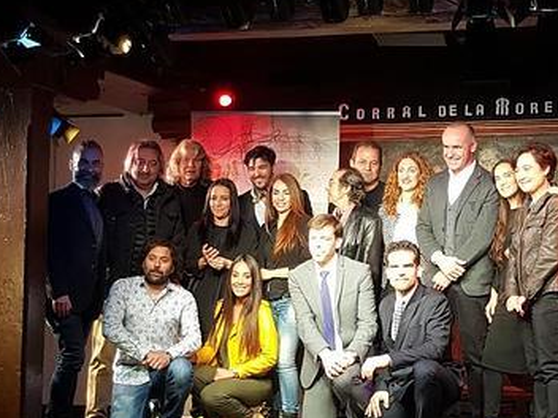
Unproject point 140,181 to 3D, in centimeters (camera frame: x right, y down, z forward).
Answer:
(-101, -20, 1027)

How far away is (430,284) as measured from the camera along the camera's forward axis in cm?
995

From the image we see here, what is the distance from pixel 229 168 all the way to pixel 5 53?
259 centimetres

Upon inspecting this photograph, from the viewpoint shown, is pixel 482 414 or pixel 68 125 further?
pixel 68 125

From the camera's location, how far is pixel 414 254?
9241 millimetres

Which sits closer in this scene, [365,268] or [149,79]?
[365,268]

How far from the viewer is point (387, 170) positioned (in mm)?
11214

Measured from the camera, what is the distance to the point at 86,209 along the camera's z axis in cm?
1000

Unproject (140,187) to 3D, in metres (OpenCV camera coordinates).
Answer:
(-1.02, -0.16, 10.32)

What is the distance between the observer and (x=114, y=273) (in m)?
10.3

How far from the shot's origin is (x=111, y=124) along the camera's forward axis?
1325 cm

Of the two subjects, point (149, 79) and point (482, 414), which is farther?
point (149, 79)

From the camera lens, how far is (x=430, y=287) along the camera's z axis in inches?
384

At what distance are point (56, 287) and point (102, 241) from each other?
490 millimetres

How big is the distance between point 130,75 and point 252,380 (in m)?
2.97

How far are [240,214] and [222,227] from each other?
0.18 m

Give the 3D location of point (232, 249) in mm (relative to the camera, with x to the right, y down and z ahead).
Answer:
(-341, 295, 10236)

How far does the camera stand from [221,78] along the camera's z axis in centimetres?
1204

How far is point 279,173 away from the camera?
11.1 meters

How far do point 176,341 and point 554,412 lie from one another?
8.83ft

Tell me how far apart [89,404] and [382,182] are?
2768mm
